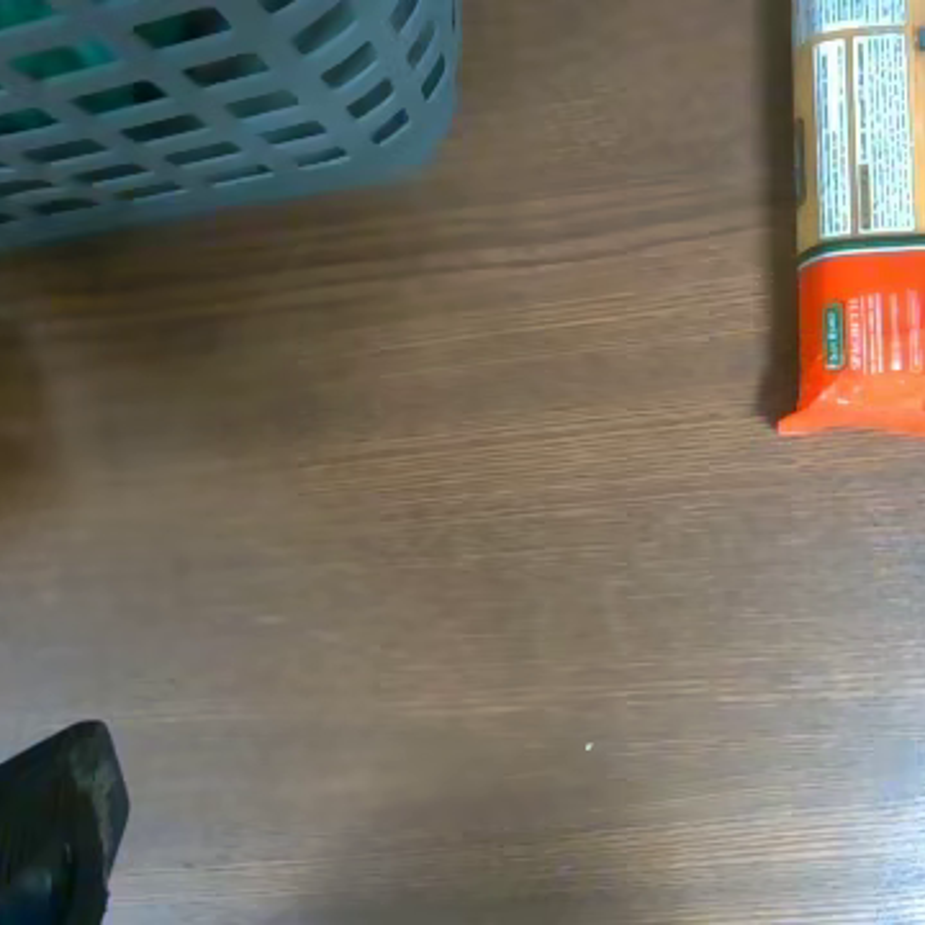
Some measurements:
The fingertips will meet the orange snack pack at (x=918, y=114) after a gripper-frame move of 136 mm to the right, 61 mm up and 252 mm forward.
